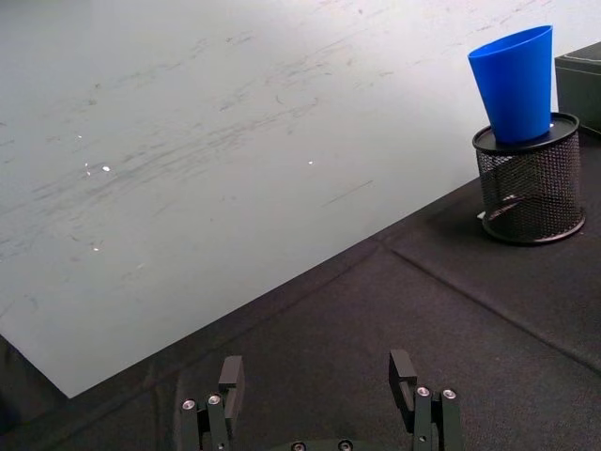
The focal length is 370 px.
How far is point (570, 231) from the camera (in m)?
0.333
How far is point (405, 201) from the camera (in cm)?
79.6
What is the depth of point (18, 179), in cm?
57.3
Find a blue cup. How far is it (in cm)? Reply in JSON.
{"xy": [510, 66], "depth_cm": 29.3}
